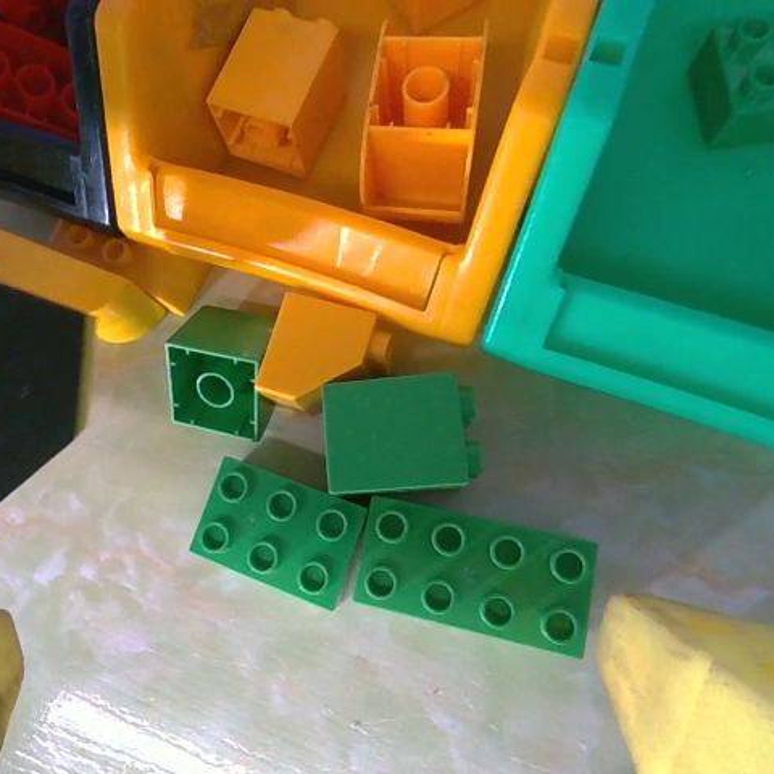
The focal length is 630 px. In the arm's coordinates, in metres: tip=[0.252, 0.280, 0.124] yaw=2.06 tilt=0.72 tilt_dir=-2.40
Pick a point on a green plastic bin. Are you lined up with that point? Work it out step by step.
Green plastic bin: at (536, 291)
Going straight down, the gripper lands at: (376, 593)
Error right in the image ≈ 0.048 m
Error up in the image ≈ 0.074 m
Image right, in the arm's axes = (cos(yaw), sin(yaw)) = (cos(2.06), sin(2.06)) = (-0.470, 0.883)
Image up, in the arm's axes = (-sin(yaw), cos(yaw)) = (-0.883, -0.470)
Move = error right · image right + error up · image up = 0.048 · (-0.470, 0.883) + 0.074 · (-0.883, -0.470) = (-0.088, 0.008) m
Target = tip + move = (0.252, 0.280) + (-0.088, 0.008) = (0.164, 0.288) m
Length of the move = √((-0.088)² + 0.008²) = 0.088 m
Lined up (within 0.02 m)? 0.088 ≥ 0.02, so no
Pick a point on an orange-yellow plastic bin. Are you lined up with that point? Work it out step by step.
Orange-yellow plastic bin: at (292, 250)
Going straight down, the gripper lands at: (376, 593)
Error right in the image ≈ -0.018 m
Error up in the image ≈ 0.099 m
Image right, in the arm's axes = (cos(yaw), sin(yaw)) = (cos(2.06), sin(2.06)) = (-0.470, 0.883)
Image up, in the arm's axes = (-sin(yaw), cos(yaw)) = (-0.883, -0.470)
Move = error right · image right + error up · image up = -0.018 · (-0.470, 0.883) + 0.099 · (-0.883, -0.470) = (-0.079, -0.062) m
Target = tip + move = (0.252, 0.280) + (-0.079, -0.062) = (0.173, 0.218) m
Length of the move = √((-0.079)² + (-0.062)²) = 0.100 m
Lined up (within 0.02 m)? 0.100 ≥ 0.02, so no
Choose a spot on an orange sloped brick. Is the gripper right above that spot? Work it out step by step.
Orange sloped brick: at (316, 347)
Going straight down, the gripper lands at: (376, 593)
Error right in the image ≈ -0.013 m
Error up in the image ≈ 0.071 m
Image right, in the arm's axes = (cos(yaw), sin(yaw)) = (cos(2.06), sin(2.06)) = (-0.470, 0.883)
Image up, in the arm's axes = (-sin(yaw), cos(yaw)) = (-0.883, -0.470)
Move = error right · image right + error up · image up = -0.013 · (-0.470, 0.883) + 0.071 · (-0.883, -0.470) = (-0.057, -0.045) m
Target = tip + move = (0.252, 0.280) + (-0.057, -0.045) = (0.195, 0.235) m
Length of the move = √((-0.057)² + (-0.045)²) = 0.073 m
Lined up (within 0.02 m)? 0.073 ≥ 0.02, so no
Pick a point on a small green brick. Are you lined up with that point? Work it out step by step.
Small green brick: at (750, 65)
Going straight down, the gripper lands at: (376, 593)
Error right in the image ≈ 0.119 m
Error up in the image ≈ 0.150 m
Image right, in the arm's axes = (cos(yaw), sin(yaw)) = (cos(2.06), sin(2.06)) = (-0.470, 0.883)
Image up, in the arm's axes = (-sin(yaw), cos(yaw)) = (-0.883, -0.470)
Move = error right · image right + error up · image up = 0.119 · (-0.470, 0.883) + 0.150 · (-0.883, -0.470) = (-0.188, 0.035) m
Target = tip + move = (0.252, 0.280) + (-0.188, 0.035) = (0.064, 0.315) m
Length of the move = √((-0.188)² + 0.035²) = 0.191 m
Lined up (within 0.02 m)? 0.191 ≥ 0.02, so no
